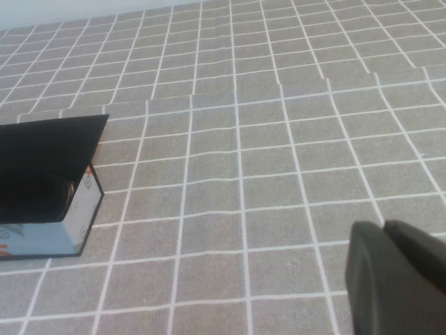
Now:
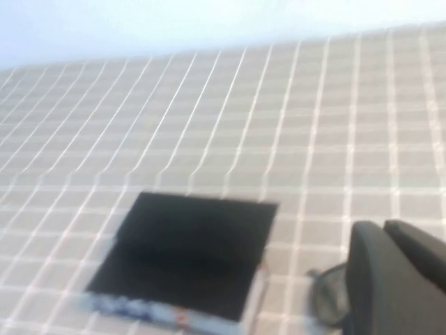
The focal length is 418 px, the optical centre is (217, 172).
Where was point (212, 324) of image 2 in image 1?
[25, 236]
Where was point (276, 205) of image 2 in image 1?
[107, 114]
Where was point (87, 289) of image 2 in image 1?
out of view
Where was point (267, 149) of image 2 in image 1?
[109, 90]
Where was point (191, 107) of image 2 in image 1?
[26, 65]
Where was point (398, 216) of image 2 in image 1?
[238, 125]
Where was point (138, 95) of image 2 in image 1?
out of view
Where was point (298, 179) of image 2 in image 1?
[141, 109]
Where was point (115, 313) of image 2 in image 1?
out of view
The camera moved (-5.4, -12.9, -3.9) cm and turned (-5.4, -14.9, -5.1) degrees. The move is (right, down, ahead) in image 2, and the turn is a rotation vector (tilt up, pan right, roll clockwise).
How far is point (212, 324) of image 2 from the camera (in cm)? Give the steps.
Same point in image 1: (25, 236)
Lens distortion: small
Without the rotation = (25, 236) rotated by (5.4, 14.9, 5.1) degrees = (143, 181)
Parallax in y = 181 − 324 = -143 px
Pixels from centre = 181 − 172 = 9 px
Depth = (focal length × move down − pixels from centre × move ahead) / parallax = (418 × (-12.9) − 9 × (-3.9)) / (-143) = (-5392.2 − (-35.1)) / (-143) = -5357.1 / (-143) = 37.5 cm
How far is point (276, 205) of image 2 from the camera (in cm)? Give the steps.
Same point in image 1: (107, 114)
Lens distortion: small
Without the rotation = (107, 114) rotated by (5.4, 14.9, 5.1) degrees = (224, 71)
Parallax in y = 71 − 205 = -134 px
Pixels from centre = 71 − 172 = -101 px
Depth = (focal length × move down − pixels from centre × move ahead) / parallax = (418 × (-12.9) − (-101) × (-3.9)) / (-134) = (-5392.2 − 393.9) / (-134) = -5786.1 / (-134) = 43.2 cm
